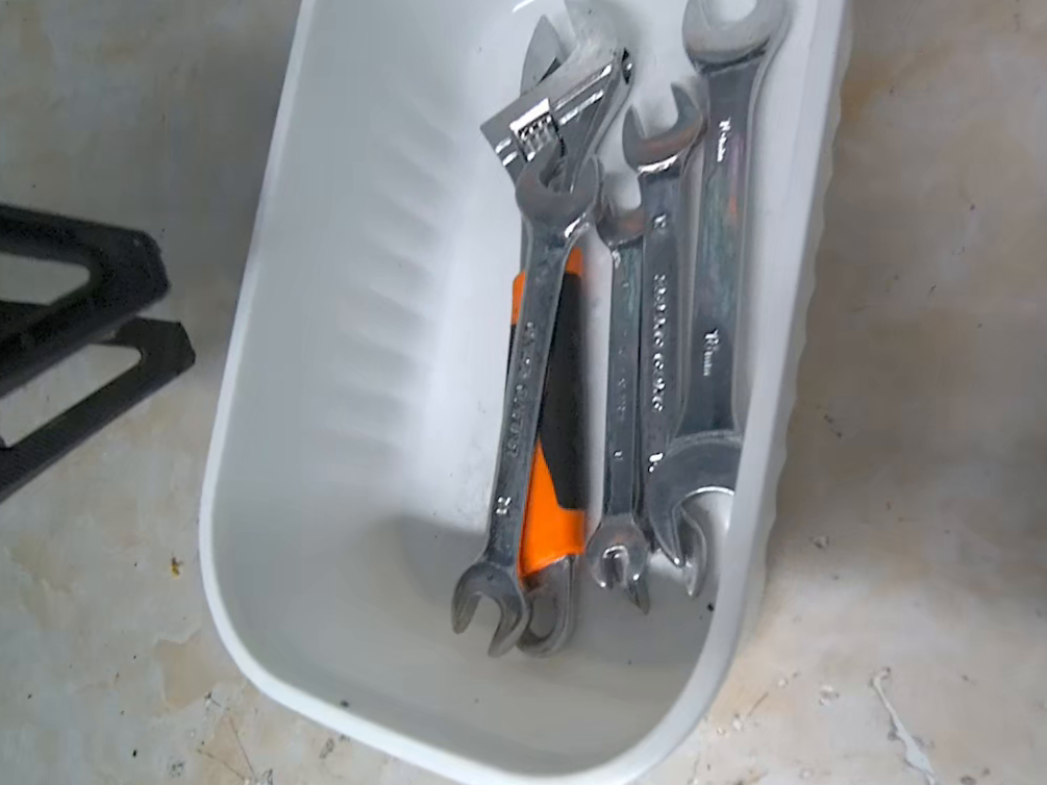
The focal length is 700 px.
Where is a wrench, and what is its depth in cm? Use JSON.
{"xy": [730, 52], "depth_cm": 21.5}
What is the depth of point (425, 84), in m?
0.242
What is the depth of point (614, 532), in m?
0.206
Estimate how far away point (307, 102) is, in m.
0.208
